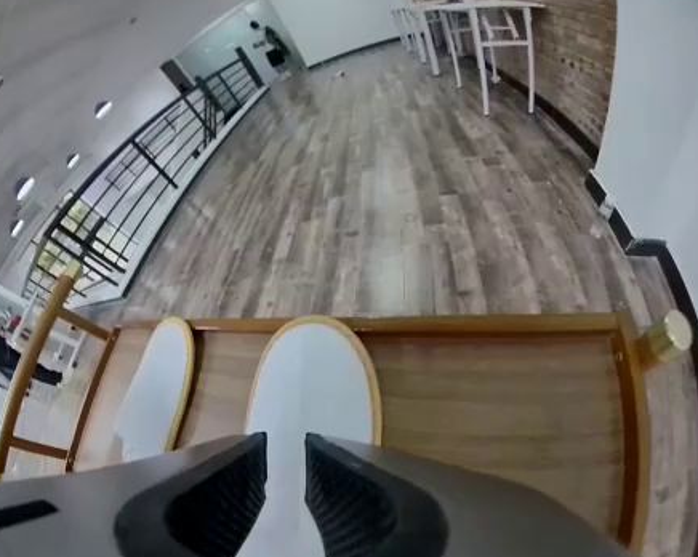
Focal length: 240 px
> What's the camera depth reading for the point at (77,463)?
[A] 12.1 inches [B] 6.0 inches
[B]
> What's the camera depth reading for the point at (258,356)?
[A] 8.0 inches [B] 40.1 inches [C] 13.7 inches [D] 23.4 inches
[A]
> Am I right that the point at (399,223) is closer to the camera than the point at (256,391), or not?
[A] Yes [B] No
[B]
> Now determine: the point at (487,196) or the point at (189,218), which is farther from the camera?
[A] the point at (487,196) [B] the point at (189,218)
[B]
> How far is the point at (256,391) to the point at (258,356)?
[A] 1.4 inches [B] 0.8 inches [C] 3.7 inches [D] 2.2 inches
[A]
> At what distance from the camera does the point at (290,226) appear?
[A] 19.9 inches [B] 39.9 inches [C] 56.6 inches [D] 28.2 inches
[C]
